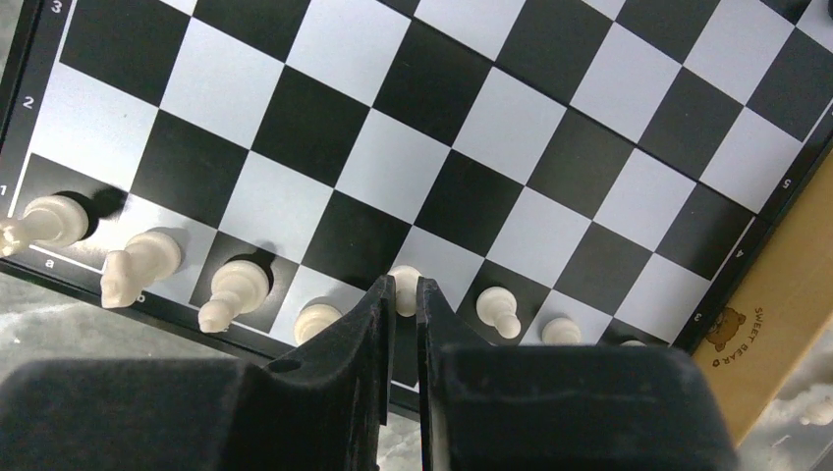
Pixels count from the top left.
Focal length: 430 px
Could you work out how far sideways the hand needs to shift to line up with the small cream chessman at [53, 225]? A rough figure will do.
left by 5 inches
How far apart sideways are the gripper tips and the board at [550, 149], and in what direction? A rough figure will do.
right by 2 inches
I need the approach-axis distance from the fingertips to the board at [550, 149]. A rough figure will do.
2 inches
